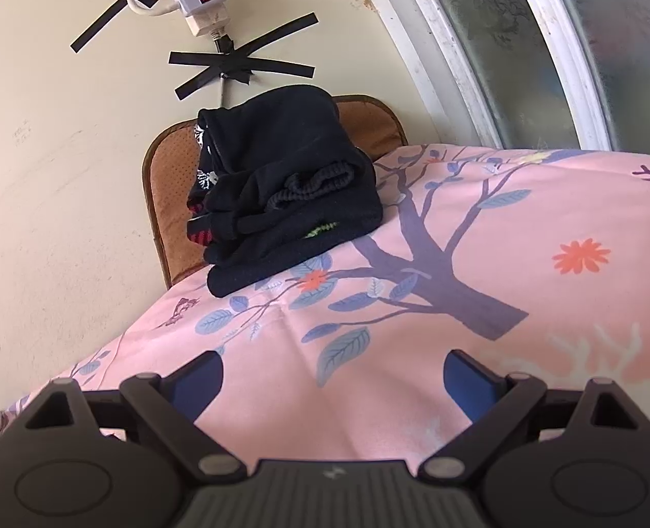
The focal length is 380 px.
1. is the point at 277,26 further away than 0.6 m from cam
nope
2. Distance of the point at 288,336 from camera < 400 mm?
yep
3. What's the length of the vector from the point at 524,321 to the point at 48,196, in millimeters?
Roughly 526 mm in a straight line.
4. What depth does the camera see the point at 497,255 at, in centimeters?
The point at 497,255 sits about 19.3 cm away.
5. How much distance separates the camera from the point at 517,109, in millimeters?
444 mm, roughly.
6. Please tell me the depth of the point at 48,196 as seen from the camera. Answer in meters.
It's about 0.392 m away.
